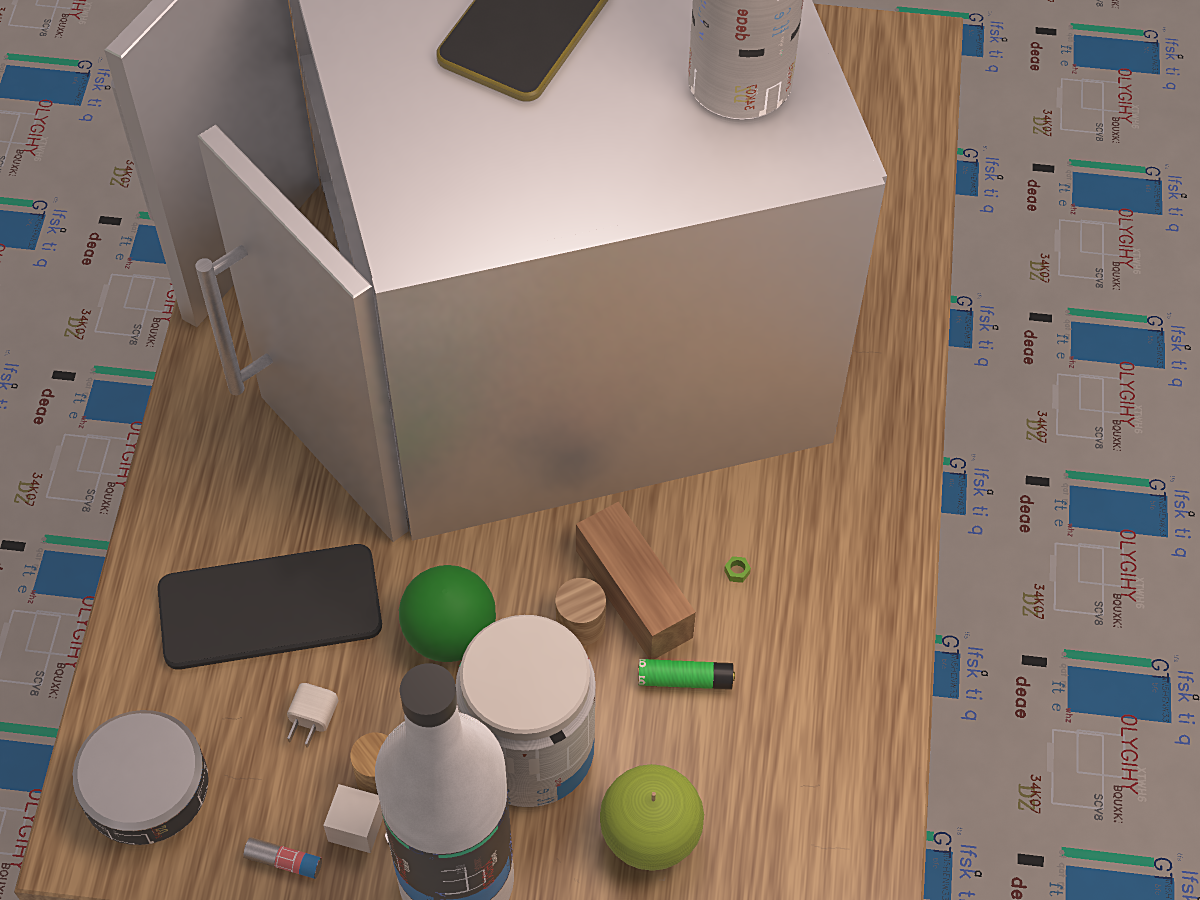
Prompt: I'd like to know the distance between the spot at pixel (x=466, y=634) and the phone located at (x=268, y=606).
Response: ~0.15 m

Prompt: I'd like to know the distance between the spot at pixel (x=337, y=632) and the block located at (x=635, y=581).
Response: ~0.21 m

Prompt: I'd like to know the distance between the jar located at (x=532, y=704) and the spot at pixel (x=335, y=202).
Response: ~0.52 m

Prompt: I'd like to know the distance between the battery located at (x=686, y=674) and the spot at pixel (x=686, y=418).
Response: ~0.18 m

